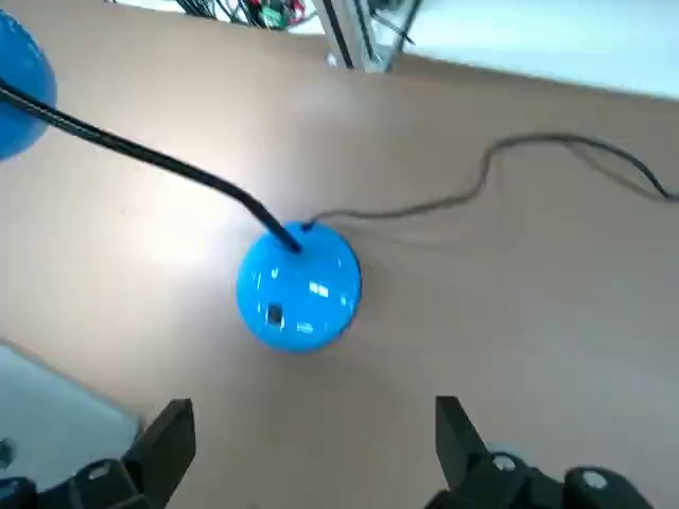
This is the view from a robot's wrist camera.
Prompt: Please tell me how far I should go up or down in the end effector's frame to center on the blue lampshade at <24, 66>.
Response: 0.153 m up

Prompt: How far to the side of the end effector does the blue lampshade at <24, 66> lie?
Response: 0.172 m to the left

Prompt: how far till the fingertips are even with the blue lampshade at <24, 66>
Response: about 0.095 m

